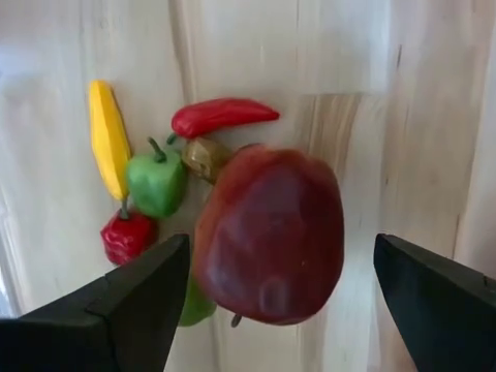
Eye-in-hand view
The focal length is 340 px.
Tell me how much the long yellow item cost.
I can't tell its price from the photo.

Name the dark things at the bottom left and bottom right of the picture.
Black gripper fingers

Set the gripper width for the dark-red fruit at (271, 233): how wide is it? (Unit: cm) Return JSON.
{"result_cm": 6.2}

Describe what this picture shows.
A large dark-red fruit-like object is near two black gripper fingers, with several small, colourful pepper-like items on a pale wooden surface behind it.

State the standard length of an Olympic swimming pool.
An Olympic swimming pool is 50 metres long.

